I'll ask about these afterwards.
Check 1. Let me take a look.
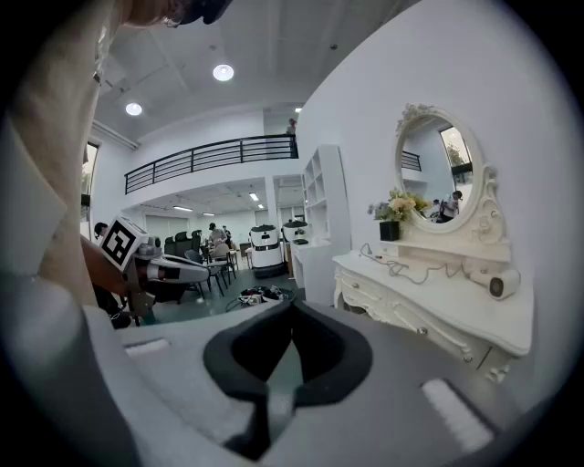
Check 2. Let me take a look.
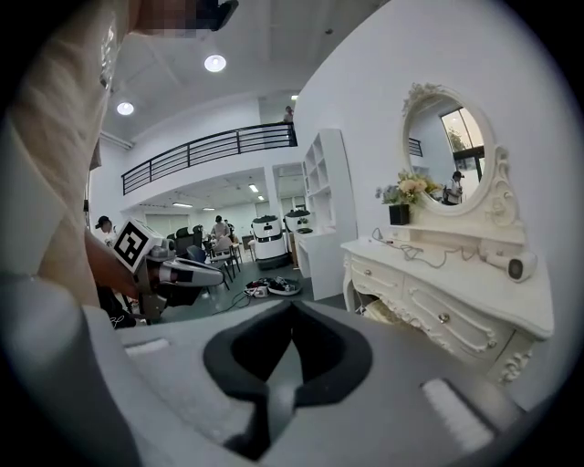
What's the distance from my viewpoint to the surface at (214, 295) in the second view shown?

~2.02 meters.

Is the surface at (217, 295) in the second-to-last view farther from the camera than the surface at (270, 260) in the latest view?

No.

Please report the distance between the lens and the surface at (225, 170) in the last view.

~3.34 meters.

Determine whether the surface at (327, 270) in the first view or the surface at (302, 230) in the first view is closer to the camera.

The surface at (327, 270) in the first view.

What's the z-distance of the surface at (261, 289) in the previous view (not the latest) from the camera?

~1.95 meters.

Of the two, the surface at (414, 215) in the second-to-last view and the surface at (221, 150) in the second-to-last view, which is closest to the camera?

The surface at (414, 215) in the second-to-last view.

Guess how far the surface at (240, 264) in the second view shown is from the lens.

~3.53 meters.

